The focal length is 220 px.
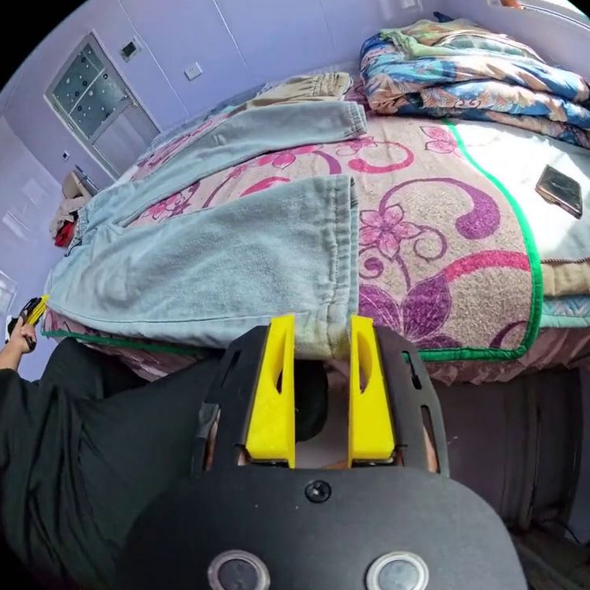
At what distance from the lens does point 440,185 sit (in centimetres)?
22.6

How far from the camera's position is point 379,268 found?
21.3cm

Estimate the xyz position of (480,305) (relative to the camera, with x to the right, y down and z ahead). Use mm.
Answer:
(181, 6, 172)

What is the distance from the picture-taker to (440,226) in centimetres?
20.0

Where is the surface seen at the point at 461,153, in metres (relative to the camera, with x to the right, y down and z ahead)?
(0.267, -0.251, 0.271)

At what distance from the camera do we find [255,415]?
0.067 meters

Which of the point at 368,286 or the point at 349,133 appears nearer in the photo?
the point at 368,286

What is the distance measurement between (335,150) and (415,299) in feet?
1.004

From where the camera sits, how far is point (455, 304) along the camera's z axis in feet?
0.588

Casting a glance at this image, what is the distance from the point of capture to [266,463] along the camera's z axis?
0.056 metres

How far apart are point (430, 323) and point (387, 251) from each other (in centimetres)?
8.4

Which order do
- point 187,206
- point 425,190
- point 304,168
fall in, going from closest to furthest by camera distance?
point 425,190 → point 304,168 → point 187,206

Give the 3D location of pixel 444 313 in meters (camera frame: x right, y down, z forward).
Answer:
(0.143, 0.015, 0.183)

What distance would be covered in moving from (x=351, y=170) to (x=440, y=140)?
0.193 m

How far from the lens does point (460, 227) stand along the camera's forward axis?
191 millimetres

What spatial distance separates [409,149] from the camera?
0.300 meters

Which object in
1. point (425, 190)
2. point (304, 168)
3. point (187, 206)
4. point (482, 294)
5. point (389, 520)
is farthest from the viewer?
point (187, 206)

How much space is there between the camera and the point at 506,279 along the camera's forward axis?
0.161m

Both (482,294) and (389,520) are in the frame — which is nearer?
(389,520)

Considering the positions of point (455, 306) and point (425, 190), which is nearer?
point (455, 306)

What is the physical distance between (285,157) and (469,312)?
39.2cm

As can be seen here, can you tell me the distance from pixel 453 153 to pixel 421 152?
5.9 cm

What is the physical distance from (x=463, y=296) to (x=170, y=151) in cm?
114.5
